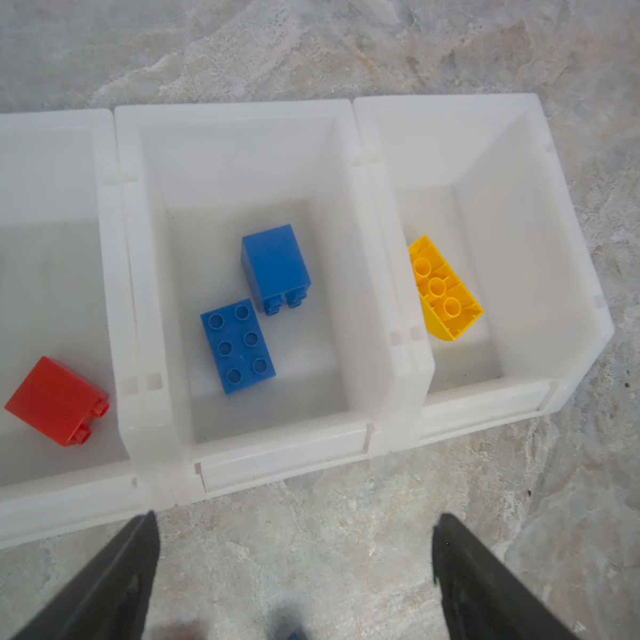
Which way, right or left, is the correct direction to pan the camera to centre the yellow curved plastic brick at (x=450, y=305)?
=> right
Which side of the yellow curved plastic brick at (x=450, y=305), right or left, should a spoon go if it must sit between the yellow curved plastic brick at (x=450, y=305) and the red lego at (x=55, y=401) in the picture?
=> left
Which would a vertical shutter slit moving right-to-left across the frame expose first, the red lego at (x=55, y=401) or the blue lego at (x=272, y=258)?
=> the blue lego
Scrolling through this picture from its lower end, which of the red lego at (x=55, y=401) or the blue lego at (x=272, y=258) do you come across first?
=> the red lego
